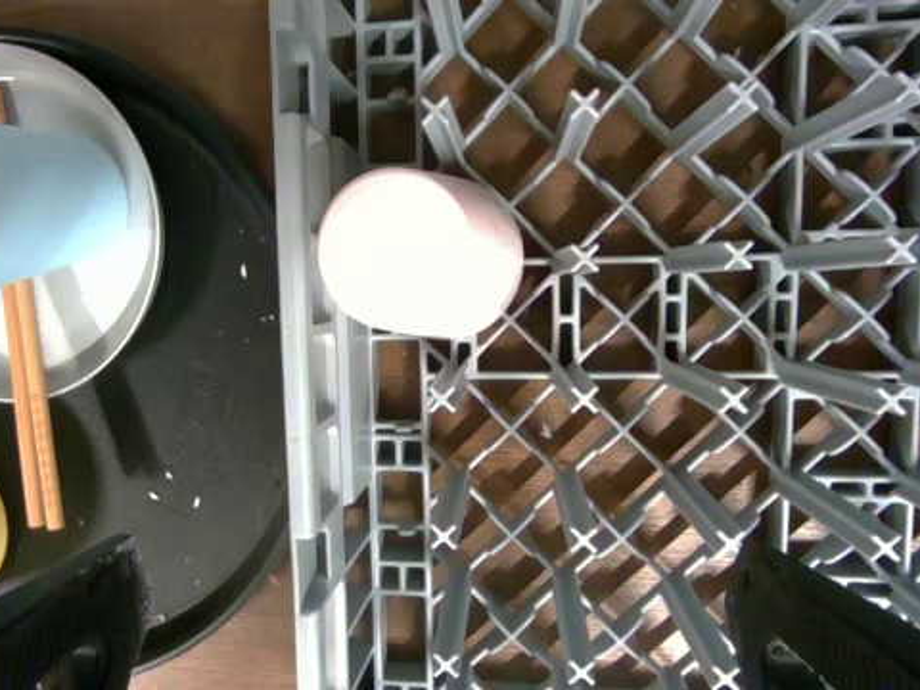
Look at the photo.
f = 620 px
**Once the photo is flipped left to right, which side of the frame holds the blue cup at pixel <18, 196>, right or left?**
Right.

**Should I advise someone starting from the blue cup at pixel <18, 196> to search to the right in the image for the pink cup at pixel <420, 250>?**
Yes.

